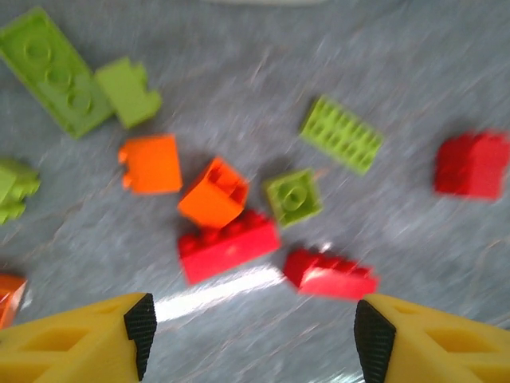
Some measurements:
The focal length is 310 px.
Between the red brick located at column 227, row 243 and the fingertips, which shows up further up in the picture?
The red brick located at column 227, row 243 is further up in the picture.
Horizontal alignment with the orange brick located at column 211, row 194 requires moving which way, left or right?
My answer: left.
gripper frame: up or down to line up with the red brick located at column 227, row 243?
Go down.
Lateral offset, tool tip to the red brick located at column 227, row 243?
Something like 1.7 centimeters to the left.
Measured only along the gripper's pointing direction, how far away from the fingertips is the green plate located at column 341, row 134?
Estimated 15.9 centimeters.
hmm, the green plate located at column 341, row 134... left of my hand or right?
That's right.
